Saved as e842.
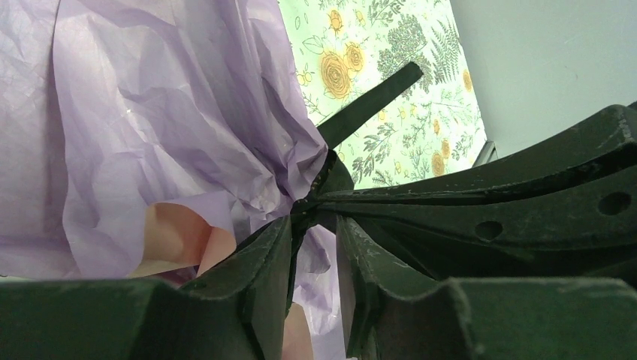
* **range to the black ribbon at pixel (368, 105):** 0.334 m.
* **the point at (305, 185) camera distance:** 0.180 m.
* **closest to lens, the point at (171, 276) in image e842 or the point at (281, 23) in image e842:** The point at (171, 276) in image e842.
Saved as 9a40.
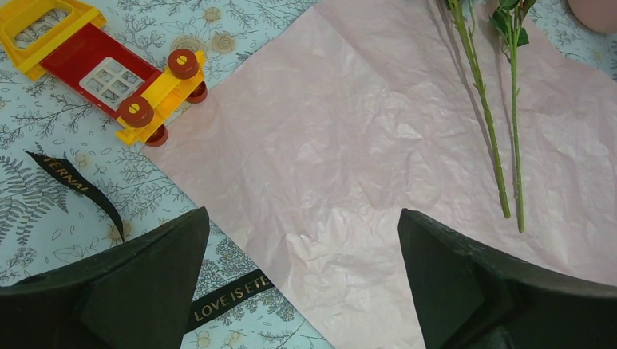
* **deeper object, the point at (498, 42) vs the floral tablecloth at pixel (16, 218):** The point at (498, 42).
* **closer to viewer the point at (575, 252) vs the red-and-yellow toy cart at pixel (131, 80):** The red-and-yellow toy cart at pixel (131, 80).
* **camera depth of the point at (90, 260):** 0.088 m.
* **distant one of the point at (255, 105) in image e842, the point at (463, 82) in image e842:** The point at (463, 82) in image e842.
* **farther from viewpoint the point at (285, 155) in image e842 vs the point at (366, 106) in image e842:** The point at (366, 106) in image e842.
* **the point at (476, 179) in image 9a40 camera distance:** 0.429 m.
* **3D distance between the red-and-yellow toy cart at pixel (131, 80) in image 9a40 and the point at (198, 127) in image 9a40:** 0.085 m.
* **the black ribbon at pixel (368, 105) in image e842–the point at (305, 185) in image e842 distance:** 0.185 m.
